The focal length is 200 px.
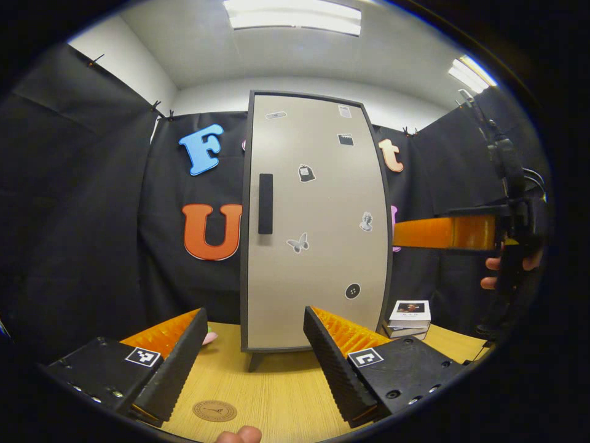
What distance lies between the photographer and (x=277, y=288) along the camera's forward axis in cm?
43.2

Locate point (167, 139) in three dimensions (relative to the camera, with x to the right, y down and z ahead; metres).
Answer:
(-0.760, -0.588, 0.925)

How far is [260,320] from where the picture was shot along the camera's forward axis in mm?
415

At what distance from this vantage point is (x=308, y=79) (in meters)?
1.708

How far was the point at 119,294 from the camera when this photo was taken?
593 mm

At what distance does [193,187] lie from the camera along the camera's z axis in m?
0.929

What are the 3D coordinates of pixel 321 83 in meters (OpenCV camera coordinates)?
(0.386, -1.756, 1.702)

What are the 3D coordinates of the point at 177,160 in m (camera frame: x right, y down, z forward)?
(-0.666, -0.411, 0.939)

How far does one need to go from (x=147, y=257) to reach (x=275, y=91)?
1.046 meters

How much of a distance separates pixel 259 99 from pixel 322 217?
1.531 ft

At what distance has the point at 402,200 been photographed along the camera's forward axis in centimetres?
116.4

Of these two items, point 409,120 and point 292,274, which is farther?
point 409,120

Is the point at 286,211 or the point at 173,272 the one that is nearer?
the point at 286,211

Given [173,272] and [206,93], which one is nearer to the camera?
[173,272]

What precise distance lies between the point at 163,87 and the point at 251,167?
7.041ft

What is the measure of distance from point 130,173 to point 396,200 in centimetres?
155.8

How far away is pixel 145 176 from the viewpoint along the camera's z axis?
822mm

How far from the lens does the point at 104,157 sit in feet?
1.797

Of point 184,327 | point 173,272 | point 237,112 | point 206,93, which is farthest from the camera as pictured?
point 206,93

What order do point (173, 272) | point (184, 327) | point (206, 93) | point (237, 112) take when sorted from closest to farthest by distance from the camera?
point (184, 327), point (173, 272), point (237, 112), point (206, 93)

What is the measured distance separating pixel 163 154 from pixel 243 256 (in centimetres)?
95.4

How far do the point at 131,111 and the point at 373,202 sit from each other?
1278mm

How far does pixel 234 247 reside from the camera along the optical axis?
87.6cm
